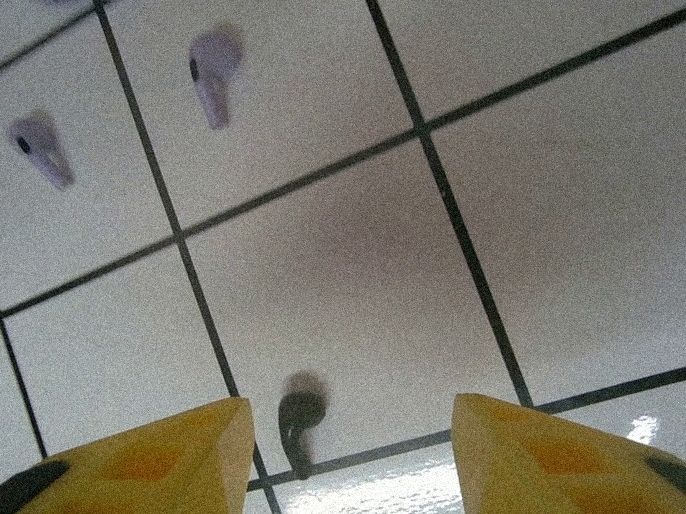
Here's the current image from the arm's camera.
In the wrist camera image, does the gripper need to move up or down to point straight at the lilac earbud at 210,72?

up

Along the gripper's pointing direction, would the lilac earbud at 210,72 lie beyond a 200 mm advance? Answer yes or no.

no

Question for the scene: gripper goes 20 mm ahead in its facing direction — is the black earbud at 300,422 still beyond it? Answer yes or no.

yes

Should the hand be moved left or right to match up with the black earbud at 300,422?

left

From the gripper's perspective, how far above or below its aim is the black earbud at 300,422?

down by 45 mm

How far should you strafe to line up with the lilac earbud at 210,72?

left by 50 mm

